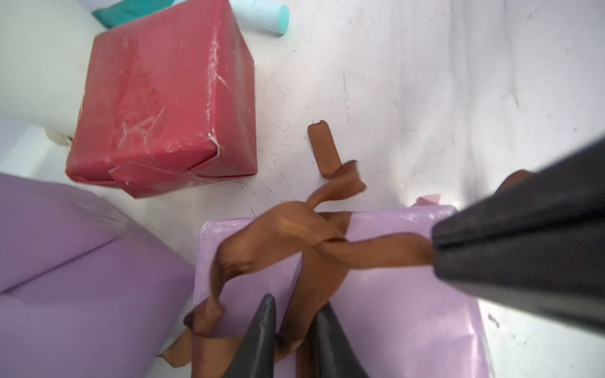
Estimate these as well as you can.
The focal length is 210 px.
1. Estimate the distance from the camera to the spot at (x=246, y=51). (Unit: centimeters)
22.0 cm
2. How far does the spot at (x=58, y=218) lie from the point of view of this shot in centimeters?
14.9 cm
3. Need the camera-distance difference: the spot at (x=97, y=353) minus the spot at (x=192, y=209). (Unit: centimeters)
-9.4 cm
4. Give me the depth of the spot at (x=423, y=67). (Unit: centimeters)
19.9 cm
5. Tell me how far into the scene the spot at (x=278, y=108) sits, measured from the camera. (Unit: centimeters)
22.5 cm
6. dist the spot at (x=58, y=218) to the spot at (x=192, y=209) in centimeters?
9.2 cm
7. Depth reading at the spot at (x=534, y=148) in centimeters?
16.2 cm
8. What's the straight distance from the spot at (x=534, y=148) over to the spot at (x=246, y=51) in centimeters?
26.3 cm
